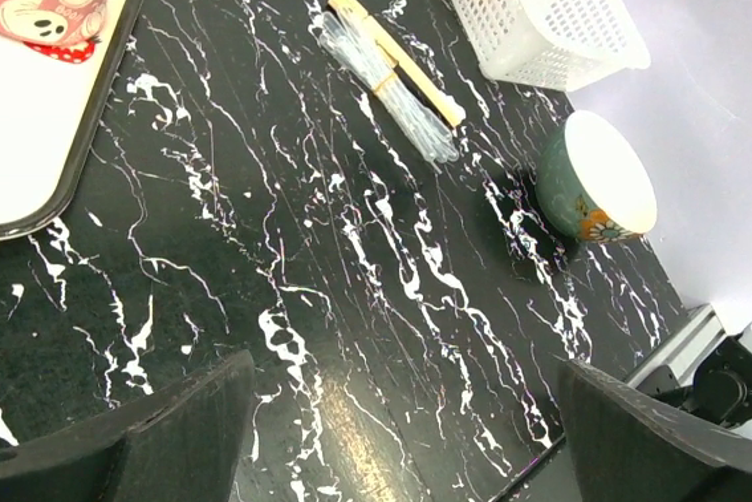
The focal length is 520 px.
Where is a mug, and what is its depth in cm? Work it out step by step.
Location: (593, 183)
Opposite edges: (550, 142), (642, 234)
Apparent size = sqrt((642 - 550)^2 + (234 - 142)^2) = 130 px
Real size: about 13.7 cm
Depth = focal length * real size / apparent size = 520 * 13.7 / 130 = 54.8 cm
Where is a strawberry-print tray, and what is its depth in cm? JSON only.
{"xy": [48, 93], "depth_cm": 31.3}
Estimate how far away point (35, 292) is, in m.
0.28
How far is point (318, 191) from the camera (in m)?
0.42
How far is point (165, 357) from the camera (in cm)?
30.4
